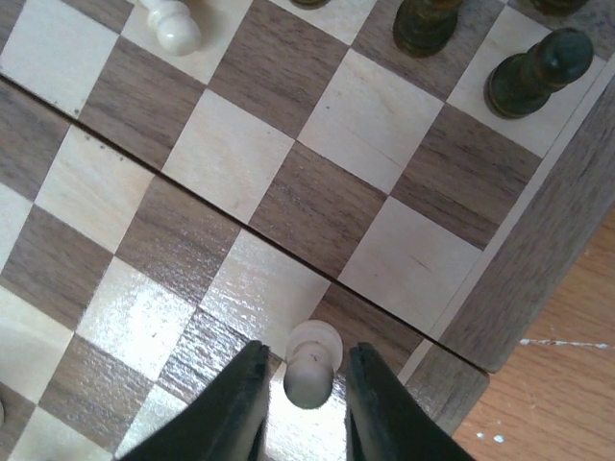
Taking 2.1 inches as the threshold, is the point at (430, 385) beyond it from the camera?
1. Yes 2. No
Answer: 1.
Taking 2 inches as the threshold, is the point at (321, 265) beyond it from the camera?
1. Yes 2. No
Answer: 1.
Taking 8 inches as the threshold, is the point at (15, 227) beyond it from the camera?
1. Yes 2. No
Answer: 2.
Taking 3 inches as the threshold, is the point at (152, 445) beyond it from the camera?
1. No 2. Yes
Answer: 1.
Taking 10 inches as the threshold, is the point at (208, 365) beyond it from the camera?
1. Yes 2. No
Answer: 2.
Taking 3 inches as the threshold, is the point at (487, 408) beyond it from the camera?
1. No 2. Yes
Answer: 2.
